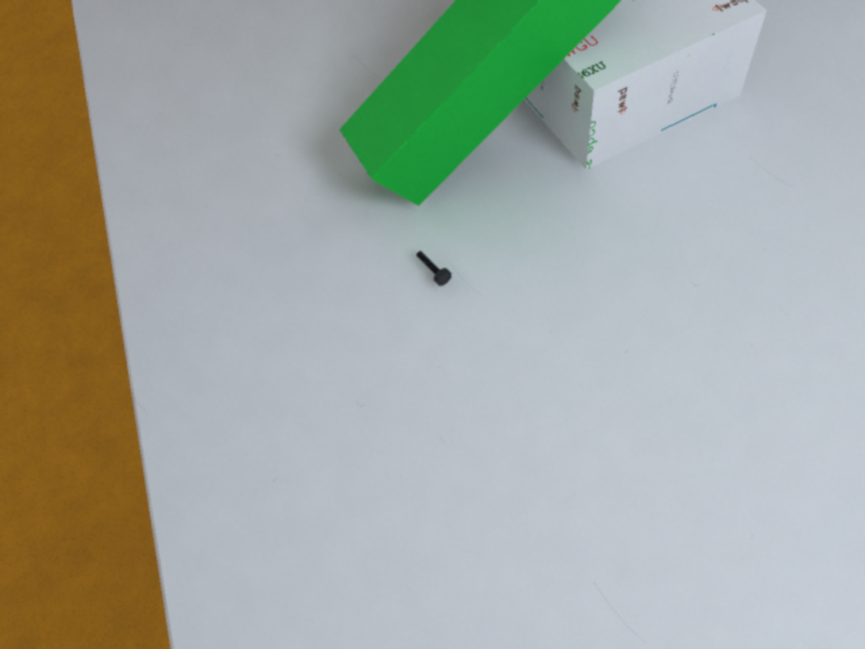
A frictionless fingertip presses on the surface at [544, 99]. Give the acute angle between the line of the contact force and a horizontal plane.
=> 0°
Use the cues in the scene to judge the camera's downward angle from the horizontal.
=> 59°
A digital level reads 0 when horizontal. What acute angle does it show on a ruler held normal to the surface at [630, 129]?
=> 0°
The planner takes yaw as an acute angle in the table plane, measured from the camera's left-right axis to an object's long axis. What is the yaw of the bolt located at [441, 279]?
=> 52°
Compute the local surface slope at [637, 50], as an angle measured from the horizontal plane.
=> 0°
